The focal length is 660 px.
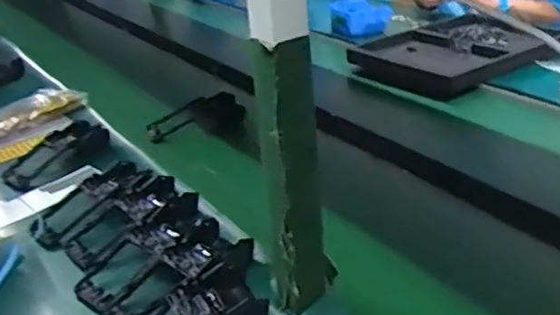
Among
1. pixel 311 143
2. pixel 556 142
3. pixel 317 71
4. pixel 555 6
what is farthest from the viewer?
pixel 555 6

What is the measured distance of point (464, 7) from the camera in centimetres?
167.3

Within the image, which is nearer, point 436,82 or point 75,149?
point 75,149

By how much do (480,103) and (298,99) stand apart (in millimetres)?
789

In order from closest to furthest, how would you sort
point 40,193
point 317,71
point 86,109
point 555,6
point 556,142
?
point 40,193 → point 556,142 → point 86,109 → point 317,71 → point 555,6

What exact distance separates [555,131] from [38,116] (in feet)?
3.235

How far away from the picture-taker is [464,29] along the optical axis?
154.8 cm

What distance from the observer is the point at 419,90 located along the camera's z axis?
1.346 m

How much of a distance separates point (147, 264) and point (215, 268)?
0.097m

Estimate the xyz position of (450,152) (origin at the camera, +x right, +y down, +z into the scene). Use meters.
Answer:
(0.347, -0.011, 1.334)

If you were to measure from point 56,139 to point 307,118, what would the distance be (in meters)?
0.709

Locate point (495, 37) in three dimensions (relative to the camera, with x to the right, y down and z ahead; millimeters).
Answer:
(495, -275, 1500)

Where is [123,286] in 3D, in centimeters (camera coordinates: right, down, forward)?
(-19.0, 15.6, 79.7)

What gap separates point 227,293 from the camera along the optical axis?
2.439 ft

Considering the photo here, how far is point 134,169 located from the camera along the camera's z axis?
989mm

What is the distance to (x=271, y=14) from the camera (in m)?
0.569

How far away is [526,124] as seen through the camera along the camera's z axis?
47.41 inches

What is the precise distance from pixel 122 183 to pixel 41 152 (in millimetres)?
271

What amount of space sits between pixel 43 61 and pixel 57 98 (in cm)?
66.0

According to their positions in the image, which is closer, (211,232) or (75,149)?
(211,232)

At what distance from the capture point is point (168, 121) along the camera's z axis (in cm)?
123.4

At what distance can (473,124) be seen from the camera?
1269 mm

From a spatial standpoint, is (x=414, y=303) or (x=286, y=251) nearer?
(x=286, y=251)
